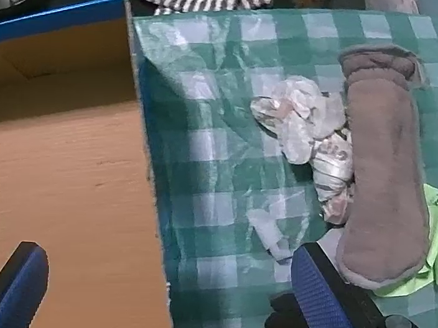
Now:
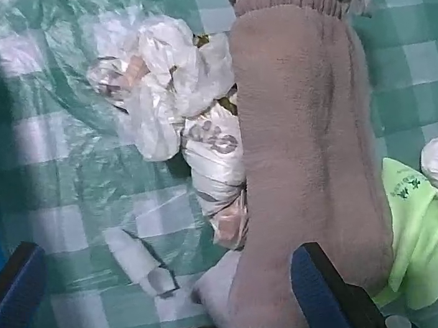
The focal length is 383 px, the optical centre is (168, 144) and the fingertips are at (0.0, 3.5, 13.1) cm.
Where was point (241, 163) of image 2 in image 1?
[349, 167]
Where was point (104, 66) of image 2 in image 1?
[263, 102]
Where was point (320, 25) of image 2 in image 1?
[397, 92]
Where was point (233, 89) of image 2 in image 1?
[344, 125]
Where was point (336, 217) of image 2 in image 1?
[399, 209]
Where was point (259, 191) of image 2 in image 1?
[359, 184]
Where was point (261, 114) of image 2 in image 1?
[365, 137]
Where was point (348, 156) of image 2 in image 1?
[407, 171]
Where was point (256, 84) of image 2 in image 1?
[362, 120]
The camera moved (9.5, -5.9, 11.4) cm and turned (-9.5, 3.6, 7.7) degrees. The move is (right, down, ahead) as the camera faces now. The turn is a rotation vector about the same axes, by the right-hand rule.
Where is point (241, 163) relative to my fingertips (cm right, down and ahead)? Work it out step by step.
Same point in image 1: (349, 167)
Lens distortion: noticeable, but triangulation still works here
Corrected for the turn = (349, 167) rotated by (9.5, -3.6, -7.7) degrees = (319, 81)
Parallax in y = 81 - 163 = -82 px
Pixels from centre = 81 - 144 = -63 px
Depth = (focal length × move down - pixels from centre × move ahead) / parallax = (383 × (-5.9) - (-63) × 11.4) / (-82) = (-2259.7 - (-718.2)) / (-82) = -1541.5 / (-82) = 18.8 cm
Right of the camera = (x - centre x) × depth / focal length = (241 - 168) × 18.8 / 383 = 3.6 cm
Down from the camera = (y - centre y) × depth / focal length = (163 - 144) × 18.8 / 383 = 0.9 cm
From the fingertips = (right, down, depth) - fingertips = (3.6, 0.9, 18.8) - (0.0, 3.5, 13.1) = (3.6, -2.6, 5.7) cm
Between the fingers? no
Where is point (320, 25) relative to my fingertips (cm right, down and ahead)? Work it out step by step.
Same point in image 1: (397, 92)
Lens distortion: too large to triangulate
Depth ≈ 16.9 cm
Right of the camera ≈ 7.4 cm
Down from the camera ≈ -5.8 cm
From the fingertips = (right, down, depth) - fingertips = (7.4, -5.8, 16.9) - (0.0, 3.5, 13.1) = (7.4, -9.3, 3.8) cm
Between the fingers? no
